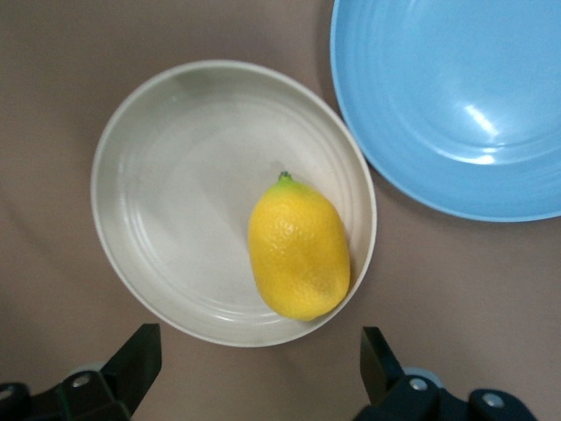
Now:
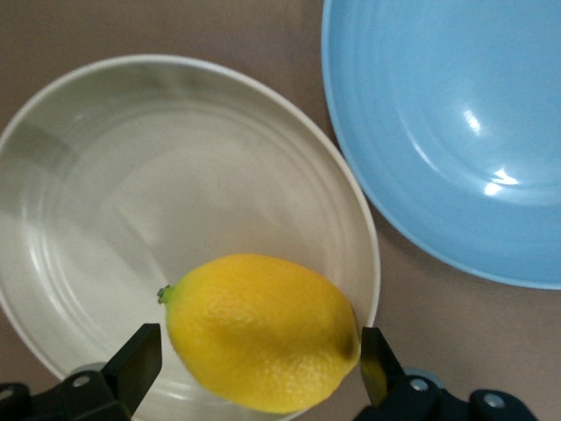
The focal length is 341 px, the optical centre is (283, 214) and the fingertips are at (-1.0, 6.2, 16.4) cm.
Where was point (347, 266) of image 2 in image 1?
[353, 213]
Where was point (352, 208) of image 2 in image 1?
[356, 167]
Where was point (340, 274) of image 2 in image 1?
[348, 221]
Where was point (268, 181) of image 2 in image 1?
[294, 150]
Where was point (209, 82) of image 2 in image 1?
[251, 79]
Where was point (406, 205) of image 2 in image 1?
[396, 164]
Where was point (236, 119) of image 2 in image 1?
[270, 105]
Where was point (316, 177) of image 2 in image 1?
[329, 146]
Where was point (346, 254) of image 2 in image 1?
[352, 204]
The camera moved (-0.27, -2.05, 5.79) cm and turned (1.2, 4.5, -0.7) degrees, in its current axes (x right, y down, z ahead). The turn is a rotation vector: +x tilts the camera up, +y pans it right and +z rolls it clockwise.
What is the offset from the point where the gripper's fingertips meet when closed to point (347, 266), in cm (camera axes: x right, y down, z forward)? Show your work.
In image 1: (353, 213)
Lens distortion: small
Corrected for the turn = (353, 213) rotated by (-1.2, -4.5, 0.7) degrees = (325, 221)
Shift in y = 221 - 266 = -45 px
Pixels from centre = 221 - 214 = 7 px
Depth = (focal length * move down - pixels from centre * move ahead) / shift = (341 * (-2.05) - 7 * 5.79) / (-45) = (-699.05 - 40.53) / (-45) = -739.58 / (-45) = 16.4 cm
Right of the camera = (x - centre x) * depth / focal length = (347 - 283) * 16.4 / 341 = 3.1 cm
Down from the camera = (y - centre y) * depth / focal length = (266 - 214) * 16.4 / 341 = 2.5 cm
From the fingertips = (right, down, depth) - fingertips = (3.1, 2.5, 16.4) - (-1.0, 6.2, 16.4) = (4.1, -3.7, 0.0) cm
Is that point where the fingertips would close? no
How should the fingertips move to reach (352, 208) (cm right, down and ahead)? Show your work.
In image 1: (356, 167)
Lens distortion: small
Corrected for the turn = (356, 167) rotated by (-1.2, -4.5, 0.7) degrees = (329, 176)
Shift in y = 176 - 208 = -32 px
Pixels from centre = 176 - 214 = -38 px
Depth = (focal length * move down - pixels from centre * move ahead) / shift = (341 * (-2.05) - (-38) * 5.79) / (-32) = (-699.05 - (-220.02)) / (-32) = -479.03 / (-32) = 15.0 cm
Right of the camera = (x - centre x) * depth / focal length = (352 - 283) * 15.0 / 341 = 3.0 cm
Down from the camera = (y - centre y) * depth / focal length = (208 - 214) * 15.0 / 341 = -0.3 cm
From the fingertips = (right, down, depth) - fingertips = (3.0, -0.3, 15.0) - (-1.0, 6.2, 16.4) = (4.0, -6.5, -1.4) cm
Is that point where the fingertips would close? no
